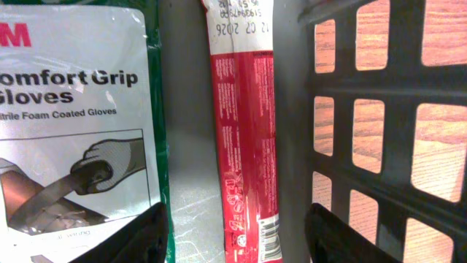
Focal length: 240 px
In gripper coordinates, the offset from the fingertips to the barcode is 0.8 inches to the right, 1.8 inches down and 0.9 inches forward.
For the TCP to aim directly at the green package, the required in-plane correction is 2.4 inches to the left and 1.5 inches up.
The green package appears at a camera distance of 3.7 inches.
